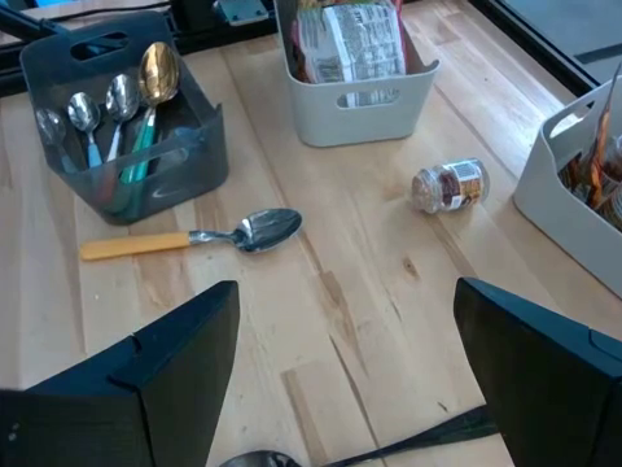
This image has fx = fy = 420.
So how long's the small jar at (450,186)?
[A] 131 mm
[B] 567 mm
[C] 273 mm
[D] 63 mm
D
How wide does the hand have to open to take the small jar at (450,186)?
[A] 26 mm
[B] 40 mm
[C] 61 mm
B
what's the real distance the yellowish handle at (127,245) to the small jar at (450,186)
[A] 277 mm
[B] 133 mm
[C] 64 mm
A
